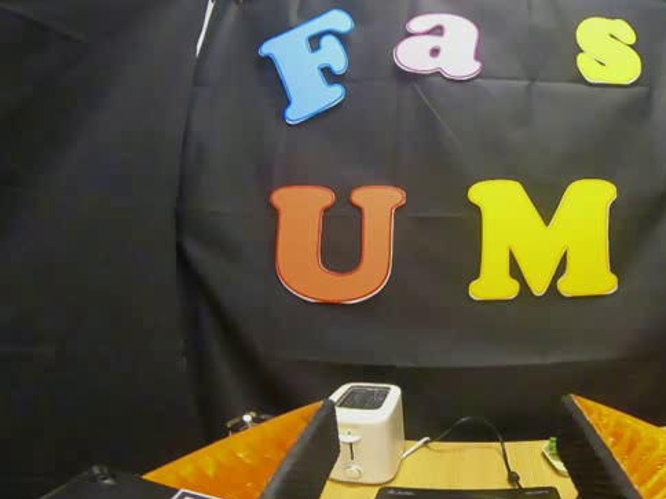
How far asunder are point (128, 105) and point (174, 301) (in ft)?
1.623

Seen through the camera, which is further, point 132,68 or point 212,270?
point 212,270

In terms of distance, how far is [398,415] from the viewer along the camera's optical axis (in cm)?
75.0

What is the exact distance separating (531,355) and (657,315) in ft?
0.990

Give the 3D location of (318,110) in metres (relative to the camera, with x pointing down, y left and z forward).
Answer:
(-0.369, 0.047, 1.002)

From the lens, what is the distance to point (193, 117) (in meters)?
1.043

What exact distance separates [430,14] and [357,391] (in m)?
1.000

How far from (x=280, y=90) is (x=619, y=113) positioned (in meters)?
0.833

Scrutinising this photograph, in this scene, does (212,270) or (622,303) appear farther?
(212,270)

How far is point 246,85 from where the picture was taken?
1.041 m

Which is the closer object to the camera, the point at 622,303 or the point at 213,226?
the point at 622,303

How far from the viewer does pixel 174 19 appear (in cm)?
92.1

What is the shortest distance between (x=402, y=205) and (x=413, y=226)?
0.056 m

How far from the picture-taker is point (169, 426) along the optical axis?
34.88 inches

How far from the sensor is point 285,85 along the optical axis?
1.023 metres

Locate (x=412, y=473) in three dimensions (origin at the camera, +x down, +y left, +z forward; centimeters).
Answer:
(45.7, -11.1, 68.8)

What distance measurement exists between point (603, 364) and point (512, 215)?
429 mm

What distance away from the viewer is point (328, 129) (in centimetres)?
98.6

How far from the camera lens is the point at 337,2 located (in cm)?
100.9

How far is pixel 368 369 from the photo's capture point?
916mm

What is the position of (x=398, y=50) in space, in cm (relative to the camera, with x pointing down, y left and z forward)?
(-54.6, -13.4, 95.7)
